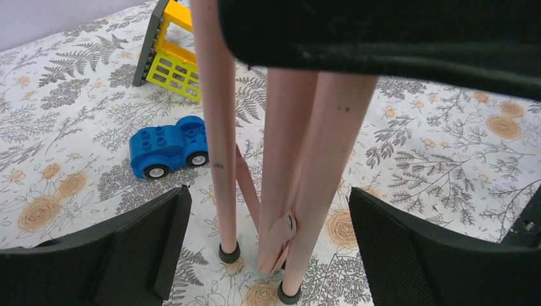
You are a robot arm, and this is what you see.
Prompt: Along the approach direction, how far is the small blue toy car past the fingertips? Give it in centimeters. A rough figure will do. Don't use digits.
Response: Twelve centimetres.

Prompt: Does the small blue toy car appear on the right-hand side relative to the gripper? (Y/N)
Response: N.

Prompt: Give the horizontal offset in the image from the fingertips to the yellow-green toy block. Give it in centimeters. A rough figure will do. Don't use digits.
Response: Left: fourteen centimetres.

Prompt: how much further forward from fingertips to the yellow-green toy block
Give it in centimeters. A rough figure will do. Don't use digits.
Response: Twenty-four centimetres.

